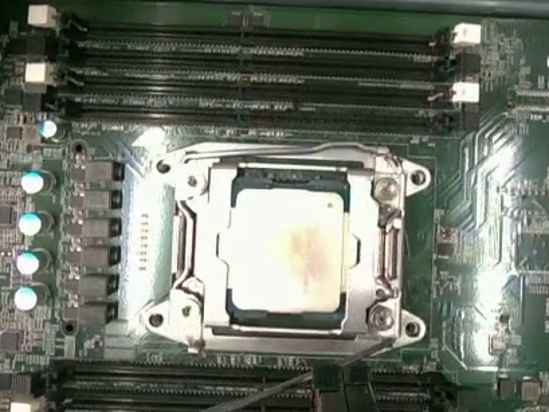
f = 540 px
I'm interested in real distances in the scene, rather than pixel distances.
Operator: dist the spot at (346, 27) to the spot at (444, 290)? Tell me briefly.
Robot: Estimated: 0.104 meters.
Operator: Please tell me the depth of the cpu cover near (188, 261) as seen from the camera. Tell me briefly.
Robot: 0.194 meters or so.
Operator: In terms of distance to the camera, which is greater: the spot at (367, 393) or the spot at (536, 342)? Tell me briefly.
Robot: The spot at (536, 342) sits farther back.
Operator: From the camera, how far is the spot at (261, 258)? Tell me briefly.
Robot: 0.190 meters from the camera.
Operator: What's the depth to the spot at (444, 290)? Tell me briefly.
Robot: The depth is 0.195 meters.
Operator: Estimate the camera's range to the spot at (75, 344). Tell me briefly.
Robot: Roughly 0.201 meters.
Operator: Quick one: depth of the spot at (537, 306)? Tell me briefly.
Robot: About 0.193 meters from the camera.
Operator: What depth does the camera see the spot at (346, 27) at? Tell me briefly.
Robot: I'd estimate 0.195 meters.
